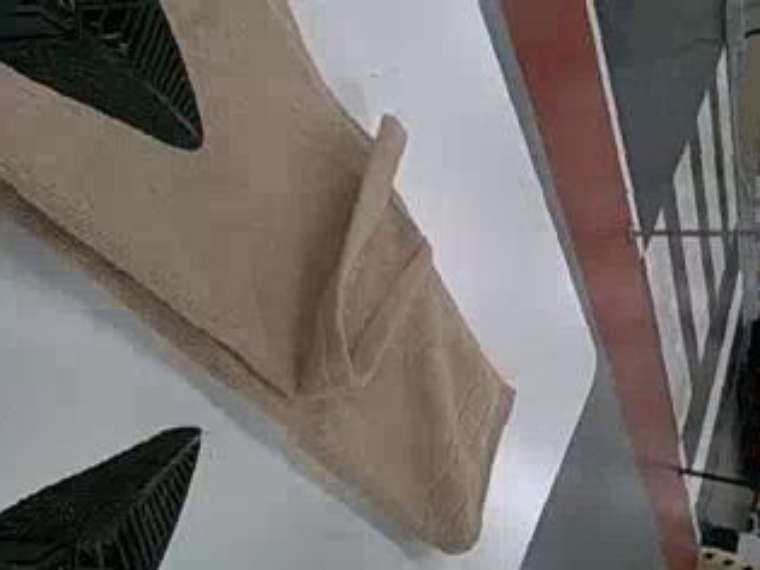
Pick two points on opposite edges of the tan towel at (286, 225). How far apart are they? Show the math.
Physical span ≈ 17.0 cm
Opposite edges: (186, 352), (360, 132)
Span in pixels = √((360 - 186)² + (352 - 132)²) = 280 px
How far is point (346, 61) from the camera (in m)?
0.34
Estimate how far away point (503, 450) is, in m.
0.54
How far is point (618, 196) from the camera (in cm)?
306.8
